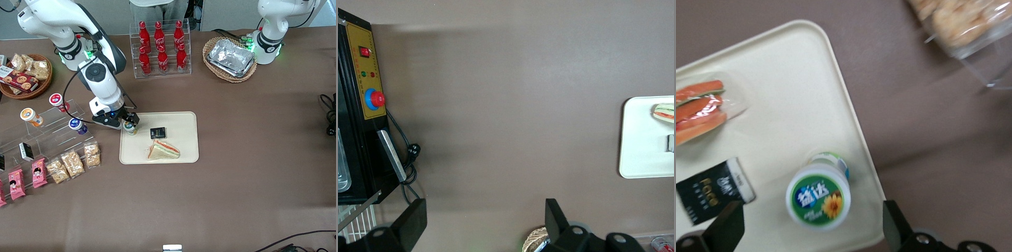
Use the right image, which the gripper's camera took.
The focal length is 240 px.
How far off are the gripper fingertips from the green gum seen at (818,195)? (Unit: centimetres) About 3 centimeters.
